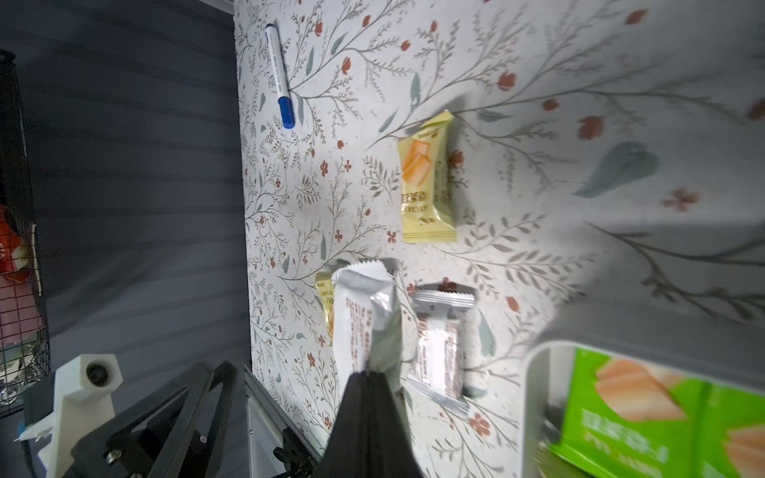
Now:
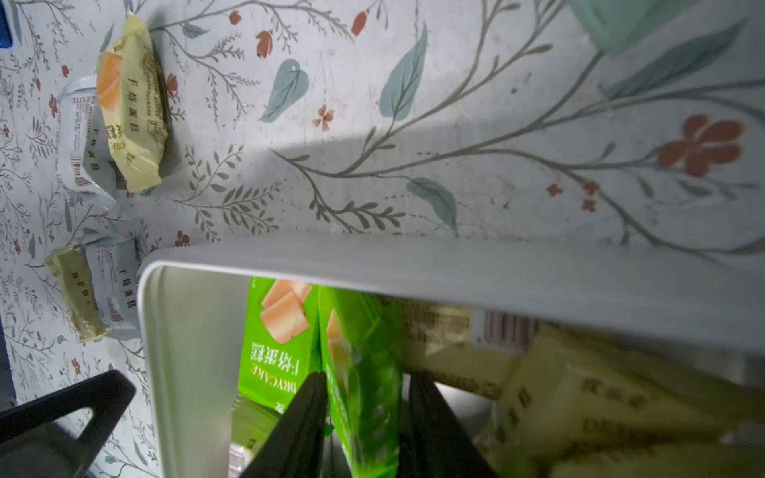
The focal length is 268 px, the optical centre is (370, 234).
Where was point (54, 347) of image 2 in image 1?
[293, 340]
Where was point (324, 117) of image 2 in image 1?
[682, 199]
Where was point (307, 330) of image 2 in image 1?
[685, 421]
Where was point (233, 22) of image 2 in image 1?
[547, 108]
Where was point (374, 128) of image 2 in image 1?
out of view
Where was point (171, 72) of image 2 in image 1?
[457, 149]
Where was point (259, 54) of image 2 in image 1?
[582, 136]
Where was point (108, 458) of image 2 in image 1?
hidden
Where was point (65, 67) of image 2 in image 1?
[340, 142]
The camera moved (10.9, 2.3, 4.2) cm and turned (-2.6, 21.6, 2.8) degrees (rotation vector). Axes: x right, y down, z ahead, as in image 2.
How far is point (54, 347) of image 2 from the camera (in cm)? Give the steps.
In image 1: (293, 340)
Lens distortion: small
Corrected for the turn = (293, 340) rotated by (2.6, -21.6, -2.8) degrees = (173, 353)
Disparity in x = 173 − 54 = 119 px
Pixels from centre = 173 − 370 = -197 px
Depth = (focal length × move right − pixels from centre × move ahead) / disparity = (268 × 10.9 − (-197) × 4.2) / 119 = (2921.2 − (-827.4)) / 119 = 3748.6 / 119 = 31.5 cm
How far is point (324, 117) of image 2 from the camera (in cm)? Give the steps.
In image 1: (682, 199)
Lens distortion: small, but non-square pixels can throw off triangulation
Depth by eye ≈ 12.5 cm
